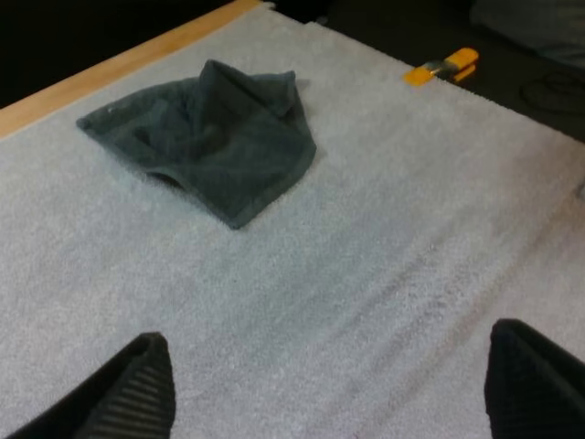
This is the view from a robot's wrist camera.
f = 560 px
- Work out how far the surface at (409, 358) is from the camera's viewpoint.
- 0.443 meters.
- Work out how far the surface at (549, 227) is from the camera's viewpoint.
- 0.541 meters.
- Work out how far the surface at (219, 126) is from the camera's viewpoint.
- 0.609 meters.
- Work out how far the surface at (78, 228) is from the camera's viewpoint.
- 0.525 meters.
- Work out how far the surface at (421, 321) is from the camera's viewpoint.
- 0.466 meters.
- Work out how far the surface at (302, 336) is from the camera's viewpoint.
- 0.453 meters.
